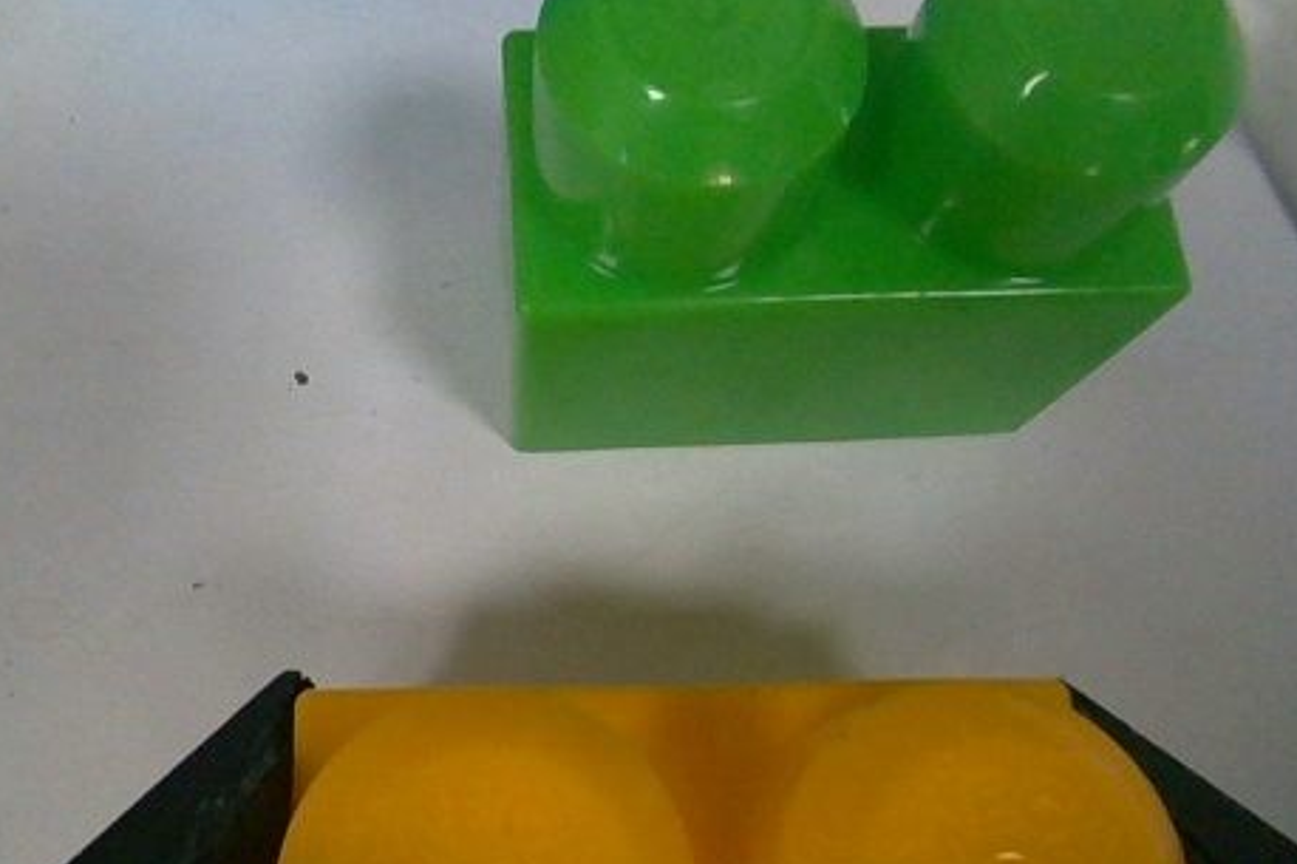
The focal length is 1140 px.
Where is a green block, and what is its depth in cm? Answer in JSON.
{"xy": [743, 267], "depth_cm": 9.9}
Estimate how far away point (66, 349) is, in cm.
13.7
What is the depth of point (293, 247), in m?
0.142
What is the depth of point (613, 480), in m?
0.135
